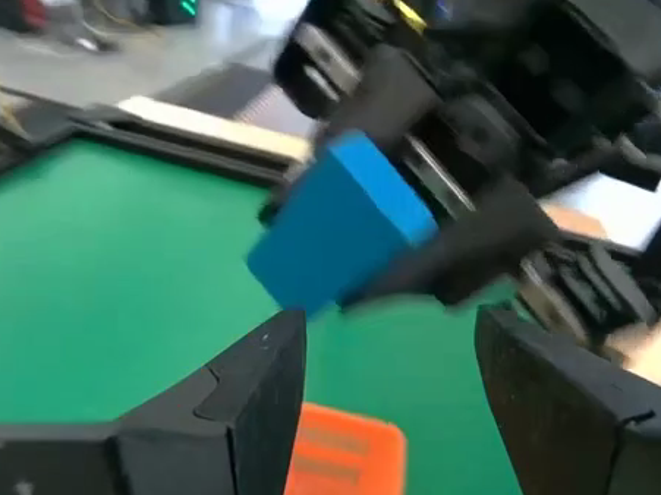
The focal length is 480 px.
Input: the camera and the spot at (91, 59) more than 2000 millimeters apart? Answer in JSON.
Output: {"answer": true}
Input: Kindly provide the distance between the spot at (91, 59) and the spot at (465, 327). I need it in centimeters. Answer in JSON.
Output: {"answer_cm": 371.6}
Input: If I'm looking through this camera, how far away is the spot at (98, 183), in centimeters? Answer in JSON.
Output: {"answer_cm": 53.2}
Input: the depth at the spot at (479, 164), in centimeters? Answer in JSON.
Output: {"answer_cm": 17.3}
